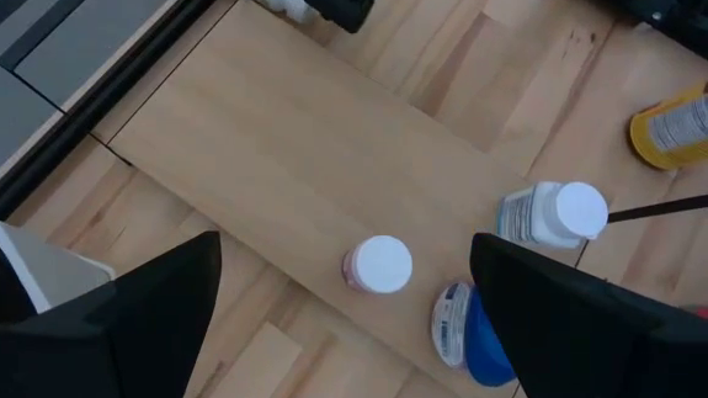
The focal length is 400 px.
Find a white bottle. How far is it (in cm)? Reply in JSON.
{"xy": [553, 216], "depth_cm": 28.2}
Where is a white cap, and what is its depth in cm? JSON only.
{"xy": [383, 259], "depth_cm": 26.5}
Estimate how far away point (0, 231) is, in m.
0.235
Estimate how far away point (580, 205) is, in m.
0.279
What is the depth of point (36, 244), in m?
0.260
